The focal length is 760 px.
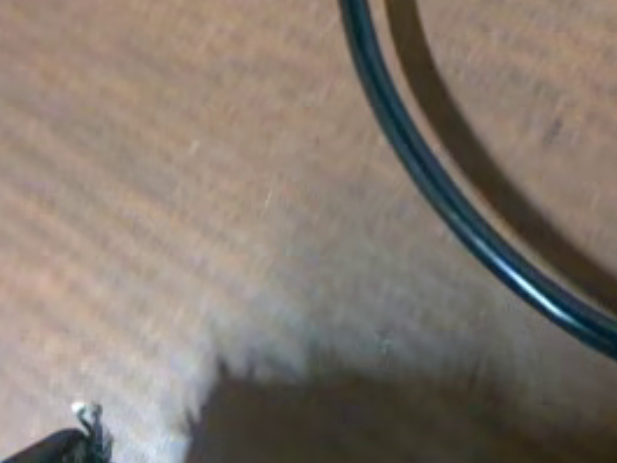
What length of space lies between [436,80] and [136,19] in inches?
2.16

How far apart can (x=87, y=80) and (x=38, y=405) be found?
0.05 m

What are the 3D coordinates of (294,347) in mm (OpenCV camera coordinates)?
(-1, 17, 116)

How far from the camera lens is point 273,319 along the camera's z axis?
118 mm

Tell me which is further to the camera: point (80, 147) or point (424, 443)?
point (80, 147)

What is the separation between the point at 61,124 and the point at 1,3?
28 millimetres

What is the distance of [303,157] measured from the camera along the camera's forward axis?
122mm

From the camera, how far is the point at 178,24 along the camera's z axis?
13.5cm

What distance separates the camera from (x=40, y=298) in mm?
133

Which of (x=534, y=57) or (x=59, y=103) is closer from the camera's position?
(x=534, y=57)

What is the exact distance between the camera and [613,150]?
10.5 centimetres

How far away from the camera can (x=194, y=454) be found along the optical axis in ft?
0.39

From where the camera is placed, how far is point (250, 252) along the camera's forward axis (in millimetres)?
122

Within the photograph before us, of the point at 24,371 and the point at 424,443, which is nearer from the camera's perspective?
the point at 424,443

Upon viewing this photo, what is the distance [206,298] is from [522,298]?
4.9 cm

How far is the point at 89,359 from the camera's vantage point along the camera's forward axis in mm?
127

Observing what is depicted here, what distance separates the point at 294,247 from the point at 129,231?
28 millimetres

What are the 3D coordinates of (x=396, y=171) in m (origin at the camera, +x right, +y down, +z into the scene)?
(0.014, -0.009, 0.116)

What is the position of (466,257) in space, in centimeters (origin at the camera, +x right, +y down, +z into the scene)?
(2.3, 0.4, 10.9)

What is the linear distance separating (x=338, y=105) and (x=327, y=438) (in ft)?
0.17

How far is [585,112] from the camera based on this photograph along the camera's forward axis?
107 mm
